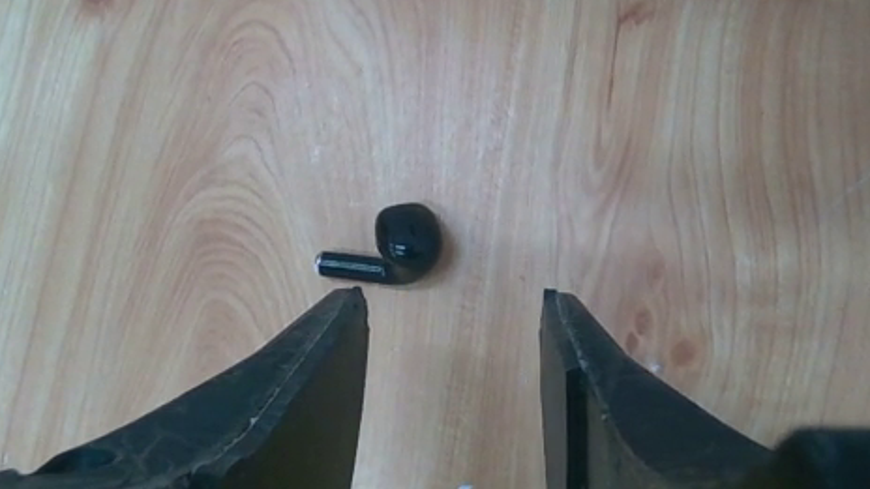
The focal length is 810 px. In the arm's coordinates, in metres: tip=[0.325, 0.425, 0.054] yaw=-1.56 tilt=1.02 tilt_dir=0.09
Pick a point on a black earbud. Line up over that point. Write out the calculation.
Black earbud: pixel (409, 240)
Going straight down, the gripper lands at: (473, 319)
Gap right in the image ≈ -0.014 m
Gap up in the image ≈ 0.018 m
Image right, in the arm's axes = (cos(yaw), sin(yaw)) = (cos(-1.56), sin(-1.56)) = (0.011, -1.000)
Image up, in the arm's axes = (-sin(yaw), cos(yaw)) = (1.000, 0.011)
Move = gap right × image right + gap up × image up = -0.014 × (0.011, -1.000) + 0.018 × (1.000, 0.011) = (0.018, 0.014) m
Target = tip + move = (0.325, 0.425) + (0.018, 0.014) = (0.343, 0.439) m
Distance to move = √(0.018² + 0.014²) = 0.023 m
Already lined up (within 0.02 m)? 0.023 ≥ 0.02, so no
